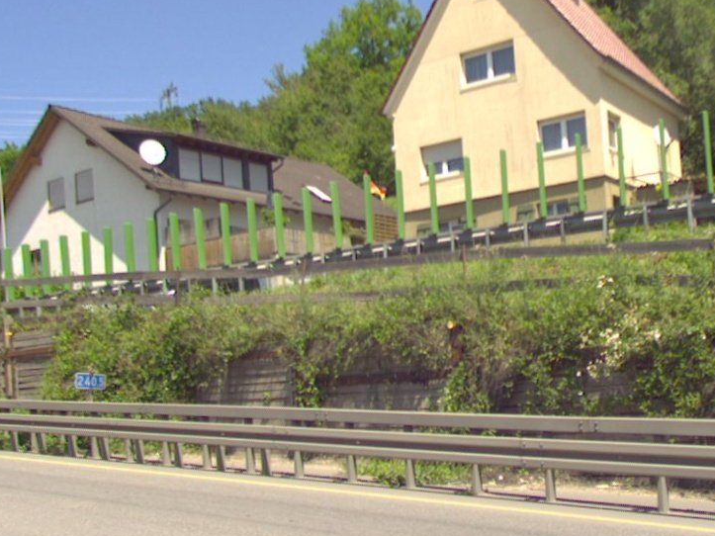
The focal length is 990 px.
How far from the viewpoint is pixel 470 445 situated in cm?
1080

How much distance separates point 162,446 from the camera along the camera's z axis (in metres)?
15.1

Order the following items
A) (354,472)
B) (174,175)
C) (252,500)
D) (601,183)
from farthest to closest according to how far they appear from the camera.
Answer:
(174,175), (601,183), (354,472), (252,500)

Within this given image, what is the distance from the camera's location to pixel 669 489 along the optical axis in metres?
9.41

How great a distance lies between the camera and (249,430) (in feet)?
44.0

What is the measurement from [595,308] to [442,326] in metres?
2.35

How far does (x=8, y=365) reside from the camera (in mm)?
20708

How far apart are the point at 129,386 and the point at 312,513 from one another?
8.72 meters

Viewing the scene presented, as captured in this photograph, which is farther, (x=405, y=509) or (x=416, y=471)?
(x=416, y=471)

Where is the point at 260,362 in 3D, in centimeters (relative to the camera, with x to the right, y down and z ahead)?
(-156, 148, 1580)

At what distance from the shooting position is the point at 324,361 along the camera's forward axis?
14.6 metres

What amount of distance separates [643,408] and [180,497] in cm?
552

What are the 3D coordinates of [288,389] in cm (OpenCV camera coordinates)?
(-108, 183, 1531)

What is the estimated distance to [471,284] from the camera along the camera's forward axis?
1351cm

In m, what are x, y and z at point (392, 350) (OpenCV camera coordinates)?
(0.48, 1.13, 13.80)

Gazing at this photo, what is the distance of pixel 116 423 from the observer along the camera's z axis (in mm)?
17518

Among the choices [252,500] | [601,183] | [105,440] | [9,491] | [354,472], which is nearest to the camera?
[9,491]

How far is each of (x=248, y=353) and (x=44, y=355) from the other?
5835 millimetres

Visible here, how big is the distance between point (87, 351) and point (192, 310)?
9.80 ft

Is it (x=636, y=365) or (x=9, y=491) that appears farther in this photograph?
(x=636, y=365)

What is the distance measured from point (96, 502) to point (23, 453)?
4.60 metres

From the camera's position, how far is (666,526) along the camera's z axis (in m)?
8.69

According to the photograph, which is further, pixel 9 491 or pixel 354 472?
pixel 354 472
